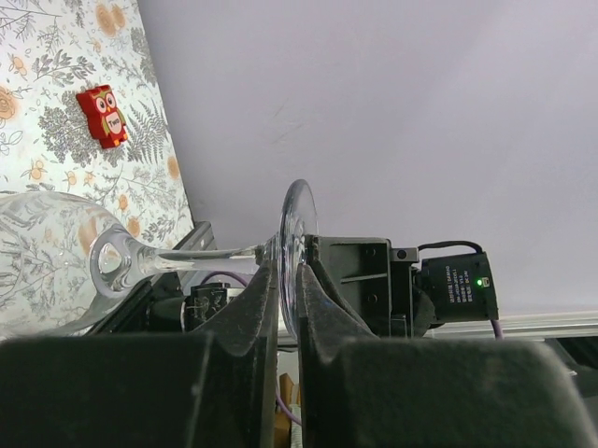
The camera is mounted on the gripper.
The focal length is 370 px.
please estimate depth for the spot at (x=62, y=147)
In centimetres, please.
approx. 39.2 centimetres
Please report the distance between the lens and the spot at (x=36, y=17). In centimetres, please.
approx. 37.7 centimetres
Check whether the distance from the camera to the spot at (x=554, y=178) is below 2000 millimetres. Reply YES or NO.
YES
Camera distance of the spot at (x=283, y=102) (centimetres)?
approx. 65.3 centimetres
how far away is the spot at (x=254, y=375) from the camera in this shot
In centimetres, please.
approx. 6.7 centimetres
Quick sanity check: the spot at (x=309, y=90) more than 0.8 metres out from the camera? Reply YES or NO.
NO
